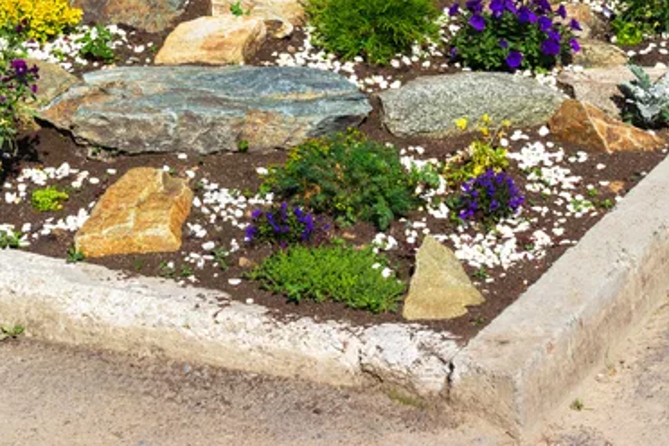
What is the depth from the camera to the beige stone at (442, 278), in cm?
506.2
